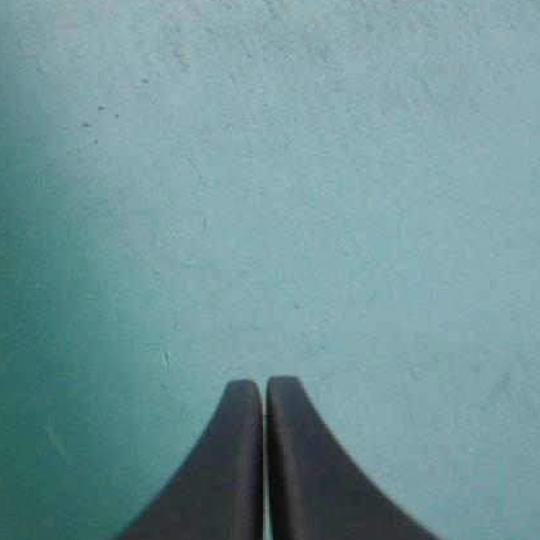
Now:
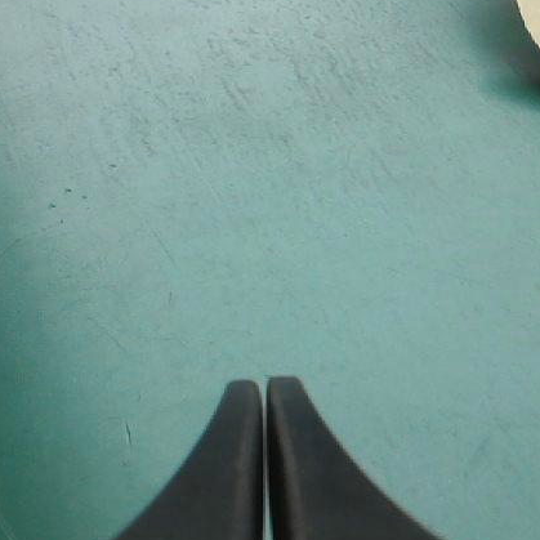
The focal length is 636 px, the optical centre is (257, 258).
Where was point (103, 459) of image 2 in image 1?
[144, 381]
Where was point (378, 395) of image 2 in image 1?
[404, 328]
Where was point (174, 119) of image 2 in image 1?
[207, 29]
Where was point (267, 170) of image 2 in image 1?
[303, 89]
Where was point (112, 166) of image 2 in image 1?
[144, 82]
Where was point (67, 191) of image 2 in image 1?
[100, 109]
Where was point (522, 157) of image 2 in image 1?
out of view
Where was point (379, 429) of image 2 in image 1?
[404, 362]
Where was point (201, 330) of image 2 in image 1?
[235, 259]
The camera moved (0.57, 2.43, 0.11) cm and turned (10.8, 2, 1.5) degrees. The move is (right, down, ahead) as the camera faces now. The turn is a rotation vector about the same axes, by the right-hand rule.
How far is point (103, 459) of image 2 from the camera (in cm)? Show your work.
Match in image 1: (144, 381)
Lens distortion: small
Corrected for the turn = (144, 381) rotated by (-10.8, -2, -1.5) degrees = (119, 517)
Parallax in y = 517 - 459 = 58 px
Pixels from centre = 517 - 258 = 259 px
Depth = (focal length × move down - pixels from centre × move ahead) / parallax = (636 × 2.43 - 259 × 0.11) / 58 = (1545.48 - 28.49) / 58 = 1516.99 / 58 = 26.2 cm
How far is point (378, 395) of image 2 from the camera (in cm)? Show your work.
Match in image 1: (404, 328)
Lens distortion: small
Corrected for the turn = (404, 328) rotated by (-10.8, -2, -1.5) degrees = (389, 449)
Parallax in y = 449 - 395 = 54 px
Pixels from centre = 449 - 258 = 191 px
Depth = (focal length × move down - pixels from centre × move ahead) / parallax = (636 × 2.43 - 191 × 0.11) / 54 = (1545.48 - 21.01) / 54 = 1524.47 / 54 = 28.2 cm
